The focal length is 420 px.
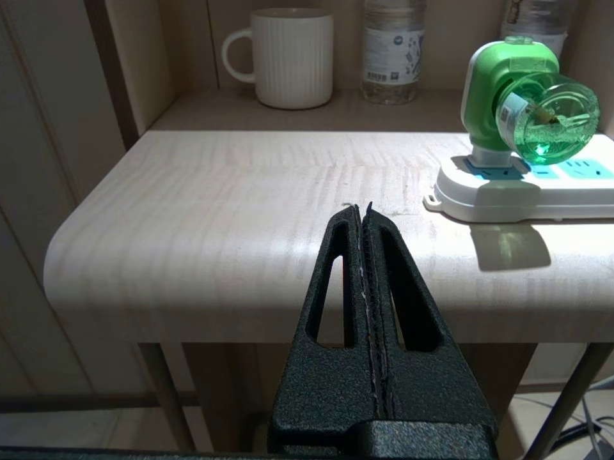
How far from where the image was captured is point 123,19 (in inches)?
15.82

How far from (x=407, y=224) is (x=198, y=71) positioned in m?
0.396

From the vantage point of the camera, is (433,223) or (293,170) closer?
(433,223)

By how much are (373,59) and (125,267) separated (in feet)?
1.186

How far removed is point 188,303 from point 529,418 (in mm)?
914

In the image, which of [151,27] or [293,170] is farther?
[151,27]

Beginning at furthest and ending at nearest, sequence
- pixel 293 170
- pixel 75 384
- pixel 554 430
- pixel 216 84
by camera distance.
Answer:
pixel 75 384 → pixel 216 84 → pixel 554 430 → pixel 293 170

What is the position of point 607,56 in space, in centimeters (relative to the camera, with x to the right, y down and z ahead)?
(31.1, -18.0, 41.7)

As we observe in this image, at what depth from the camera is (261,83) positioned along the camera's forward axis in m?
0.490

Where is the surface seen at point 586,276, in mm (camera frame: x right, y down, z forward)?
(182, 30, 262)

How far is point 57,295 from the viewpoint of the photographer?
27.6cm

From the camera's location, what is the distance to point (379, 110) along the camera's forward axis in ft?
1.602

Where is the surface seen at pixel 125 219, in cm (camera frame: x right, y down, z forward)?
(-13.1, -0.7, 30.8)

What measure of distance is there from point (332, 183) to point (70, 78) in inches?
16.15

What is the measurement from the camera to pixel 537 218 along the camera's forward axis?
28.3cm

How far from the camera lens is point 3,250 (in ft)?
2.362

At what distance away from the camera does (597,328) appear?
0.274 m

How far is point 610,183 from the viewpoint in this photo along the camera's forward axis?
0.271m

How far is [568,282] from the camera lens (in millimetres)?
261

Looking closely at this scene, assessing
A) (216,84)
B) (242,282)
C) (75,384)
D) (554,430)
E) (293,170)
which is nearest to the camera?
(242,282)

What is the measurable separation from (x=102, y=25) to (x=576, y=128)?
390 millimetres

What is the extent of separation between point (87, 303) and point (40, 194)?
1.536 ft
